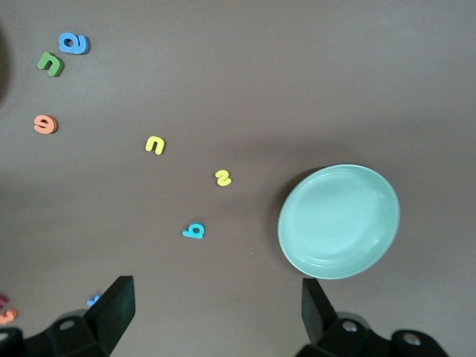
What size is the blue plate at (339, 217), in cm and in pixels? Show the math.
Actual size ≈ 19.6 cm
Edge pixels: (278, 221), (398, 221)
Apparent size = 398 − 278 = 120 px
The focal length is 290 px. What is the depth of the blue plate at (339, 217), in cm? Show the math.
Depth = focal length × actual size ÷ apparent size = 290 × 19.6 ÷ 120 = 47.4 cm
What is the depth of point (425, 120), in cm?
44.7
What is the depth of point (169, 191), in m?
0.442
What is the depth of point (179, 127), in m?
0.417
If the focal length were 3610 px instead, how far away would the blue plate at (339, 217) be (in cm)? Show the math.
Depth = focal length × actual size ÷ apparent size = 3610 × 19.6 ÷ 120 = 589.6 cm
